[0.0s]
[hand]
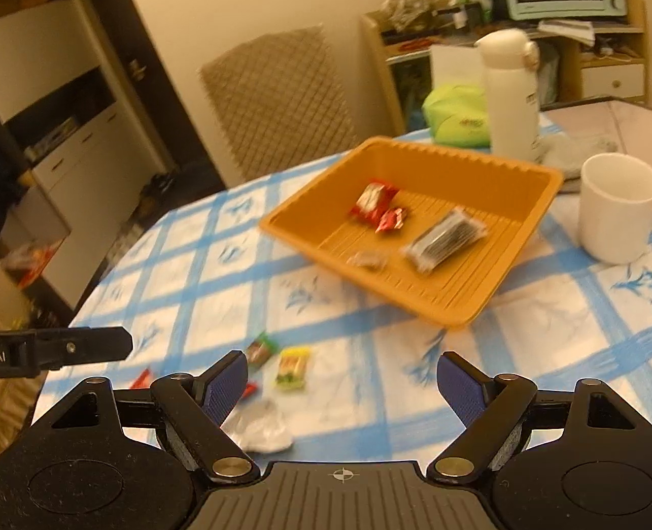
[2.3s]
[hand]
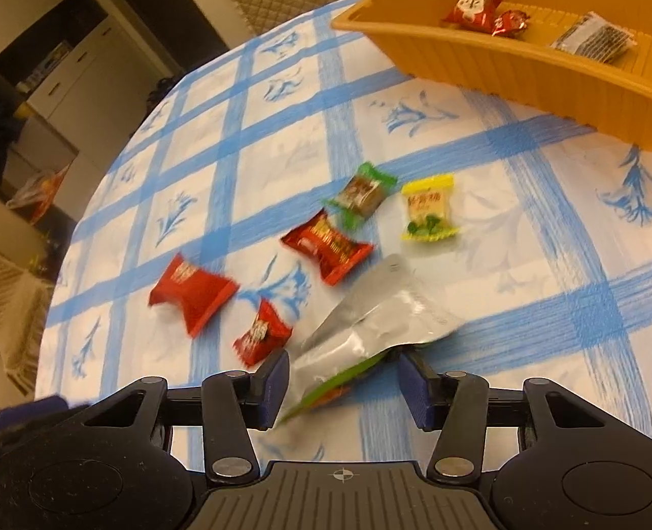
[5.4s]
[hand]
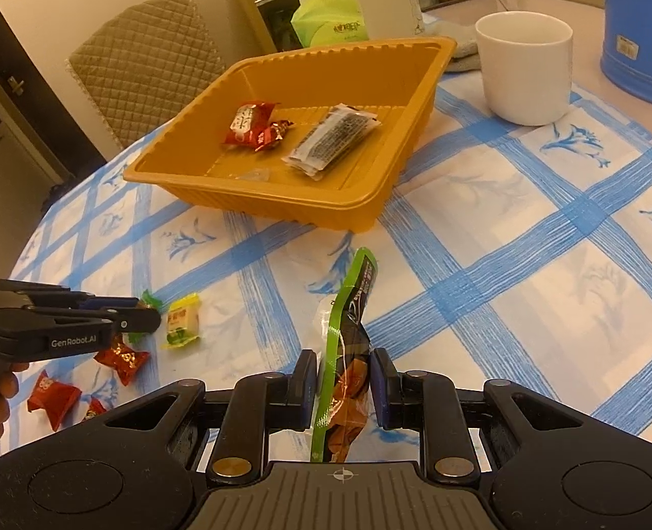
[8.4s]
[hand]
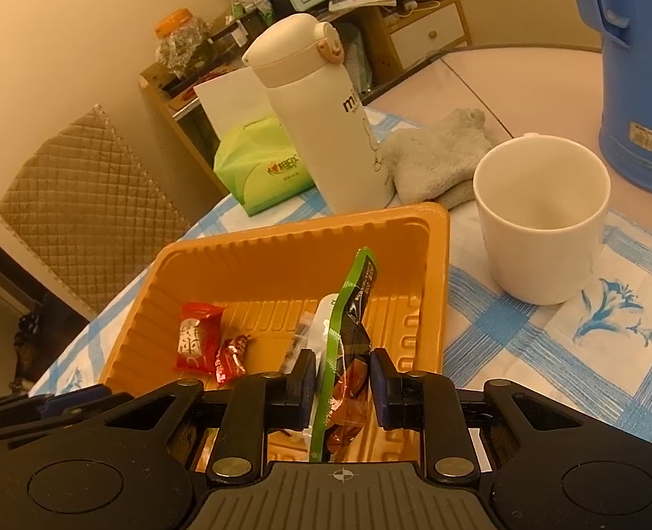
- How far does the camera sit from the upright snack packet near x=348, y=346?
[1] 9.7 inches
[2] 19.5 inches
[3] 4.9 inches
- 3
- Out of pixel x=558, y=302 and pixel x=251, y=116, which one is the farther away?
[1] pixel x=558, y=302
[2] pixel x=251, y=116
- 2
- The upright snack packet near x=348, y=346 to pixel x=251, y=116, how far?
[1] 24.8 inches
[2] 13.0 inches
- 2
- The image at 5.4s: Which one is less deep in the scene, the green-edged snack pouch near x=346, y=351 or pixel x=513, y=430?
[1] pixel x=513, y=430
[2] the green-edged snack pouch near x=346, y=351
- 1
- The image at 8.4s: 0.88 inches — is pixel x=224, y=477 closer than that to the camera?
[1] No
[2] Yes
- 1
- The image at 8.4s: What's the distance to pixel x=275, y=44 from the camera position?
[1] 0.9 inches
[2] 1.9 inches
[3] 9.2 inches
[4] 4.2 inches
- 3
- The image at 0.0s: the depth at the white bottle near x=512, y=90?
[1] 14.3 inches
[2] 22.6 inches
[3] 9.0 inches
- 1
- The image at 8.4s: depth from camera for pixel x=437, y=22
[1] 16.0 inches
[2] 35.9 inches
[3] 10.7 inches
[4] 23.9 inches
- 2
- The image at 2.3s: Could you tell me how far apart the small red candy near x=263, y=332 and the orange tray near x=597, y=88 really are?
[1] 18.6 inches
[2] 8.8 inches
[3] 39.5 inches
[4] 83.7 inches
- 2
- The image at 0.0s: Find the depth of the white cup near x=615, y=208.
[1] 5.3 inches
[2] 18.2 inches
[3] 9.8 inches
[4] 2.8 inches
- 3
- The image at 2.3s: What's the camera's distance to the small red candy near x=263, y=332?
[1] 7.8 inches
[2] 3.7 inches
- 1
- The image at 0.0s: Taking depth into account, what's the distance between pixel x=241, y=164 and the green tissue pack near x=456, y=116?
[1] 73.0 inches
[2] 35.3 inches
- 2
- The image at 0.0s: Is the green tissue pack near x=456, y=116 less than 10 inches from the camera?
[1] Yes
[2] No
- 2
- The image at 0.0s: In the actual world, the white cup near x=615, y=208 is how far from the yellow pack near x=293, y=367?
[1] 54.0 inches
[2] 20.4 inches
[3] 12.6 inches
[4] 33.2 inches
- 3
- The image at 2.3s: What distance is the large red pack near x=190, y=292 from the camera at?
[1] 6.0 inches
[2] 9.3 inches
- 2
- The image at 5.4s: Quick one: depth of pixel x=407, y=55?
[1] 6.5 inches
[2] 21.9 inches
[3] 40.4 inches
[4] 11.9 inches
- 4
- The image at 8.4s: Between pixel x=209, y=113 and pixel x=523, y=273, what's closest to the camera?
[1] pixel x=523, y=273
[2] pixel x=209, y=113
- 1
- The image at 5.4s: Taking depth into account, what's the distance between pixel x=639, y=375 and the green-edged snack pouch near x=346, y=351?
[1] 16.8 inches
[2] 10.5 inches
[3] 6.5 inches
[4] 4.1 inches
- 3
